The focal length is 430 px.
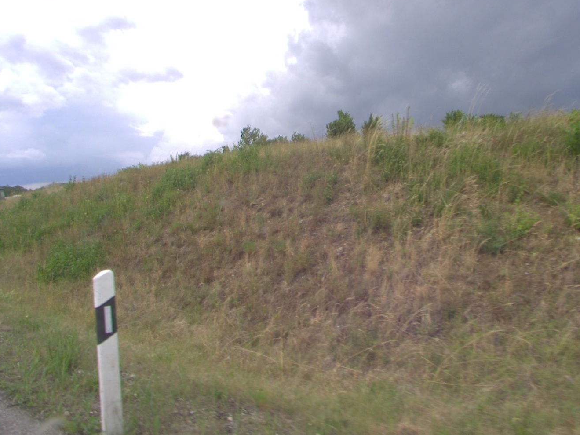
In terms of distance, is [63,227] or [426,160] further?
[63,227]

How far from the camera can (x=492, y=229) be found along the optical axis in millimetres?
5719

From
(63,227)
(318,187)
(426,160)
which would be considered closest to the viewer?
(426,160)

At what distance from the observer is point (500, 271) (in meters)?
5.37

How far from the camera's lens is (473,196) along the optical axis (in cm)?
674

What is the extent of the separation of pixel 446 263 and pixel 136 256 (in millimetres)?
7193

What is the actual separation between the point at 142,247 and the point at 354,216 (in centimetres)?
535

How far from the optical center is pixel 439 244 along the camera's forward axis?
6226mm

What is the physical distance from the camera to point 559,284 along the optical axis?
490cm

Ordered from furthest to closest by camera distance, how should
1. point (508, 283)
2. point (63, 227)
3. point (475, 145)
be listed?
1. point (63, 227)
2. point (475, 145)
3. point (508, 283)

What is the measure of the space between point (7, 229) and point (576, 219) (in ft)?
58.9

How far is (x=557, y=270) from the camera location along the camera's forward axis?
199 inches

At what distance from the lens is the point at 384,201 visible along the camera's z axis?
25.1 feet

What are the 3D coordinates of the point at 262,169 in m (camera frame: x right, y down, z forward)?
(-0.68, -1.20, 11.20)

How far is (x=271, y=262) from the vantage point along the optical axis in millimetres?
7675

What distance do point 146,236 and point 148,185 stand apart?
3457mm

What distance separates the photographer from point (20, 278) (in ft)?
38.5

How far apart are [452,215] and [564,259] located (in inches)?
68.7

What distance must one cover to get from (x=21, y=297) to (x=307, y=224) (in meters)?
6.33

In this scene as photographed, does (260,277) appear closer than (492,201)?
No

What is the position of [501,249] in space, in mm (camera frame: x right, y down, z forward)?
(2782, 401, 5476)

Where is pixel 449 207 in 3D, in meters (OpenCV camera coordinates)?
(2.47, -0.15, 6.51)

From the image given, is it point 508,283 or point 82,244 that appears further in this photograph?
point 82,244
